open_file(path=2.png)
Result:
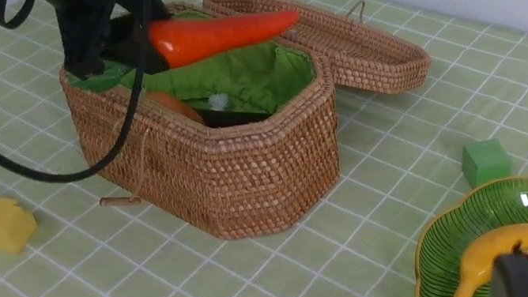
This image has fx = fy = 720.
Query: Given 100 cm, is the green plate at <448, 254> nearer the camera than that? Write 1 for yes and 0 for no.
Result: 1
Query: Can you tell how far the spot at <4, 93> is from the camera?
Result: 91.4 cm
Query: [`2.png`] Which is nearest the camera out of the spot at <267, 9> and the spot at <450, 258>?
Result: the spot at <450, 258>
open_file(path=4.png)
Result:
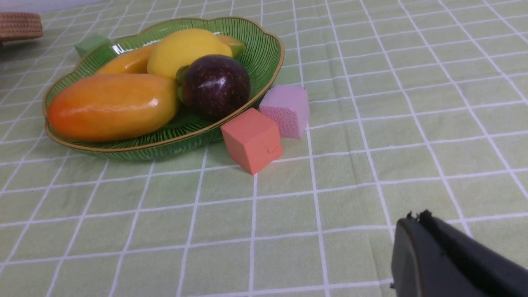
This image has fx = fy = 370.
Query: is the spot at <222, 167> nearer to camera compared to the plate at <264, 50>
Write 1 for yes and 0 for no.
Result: 1
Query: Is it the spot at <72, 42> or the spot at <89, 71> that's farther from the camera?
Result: the spot at <72, 42>
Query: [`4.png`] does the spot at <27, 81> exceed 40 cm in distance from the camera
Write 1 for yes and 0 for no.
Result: 1
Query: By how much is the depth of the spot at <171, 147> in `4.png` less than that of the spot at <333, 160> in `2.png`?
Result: 37.7 cm
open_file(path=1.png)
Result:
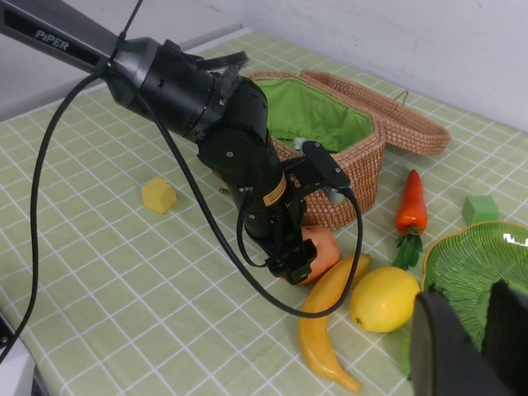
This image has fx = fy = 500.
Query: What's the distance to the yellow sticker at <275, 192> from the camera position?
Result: 47.0 cm
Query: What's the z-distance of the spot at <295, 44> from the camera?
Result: 118.9 cm
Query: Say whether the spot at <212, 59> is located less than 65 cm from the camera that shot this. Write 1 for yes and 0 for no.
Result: 1
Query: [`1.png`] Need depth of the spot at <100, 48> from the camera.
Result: 38.1 cm
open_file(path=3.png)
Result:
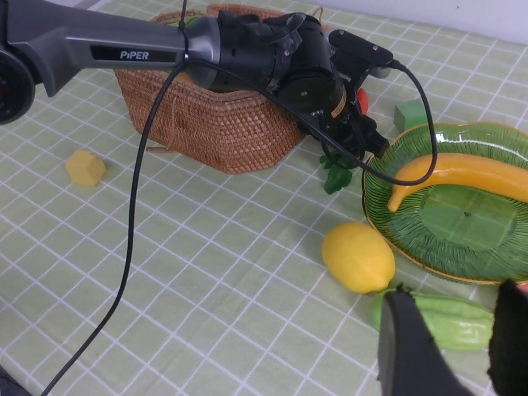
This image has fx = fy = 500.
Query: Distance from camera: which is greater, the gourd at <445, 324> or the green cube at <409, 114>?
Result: the green cube
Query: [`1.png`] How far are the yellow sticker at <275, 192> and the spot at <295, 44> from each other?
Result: 80.6 cm
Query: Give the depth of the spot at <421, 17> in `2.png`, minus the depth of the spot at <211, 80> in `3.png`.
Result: 51.9 cm
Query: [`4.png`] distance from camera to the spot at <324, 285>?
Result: 23.4 cm
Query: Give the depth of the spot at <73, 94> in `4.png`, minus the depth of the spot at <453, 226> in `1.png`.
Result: -37.2 cm
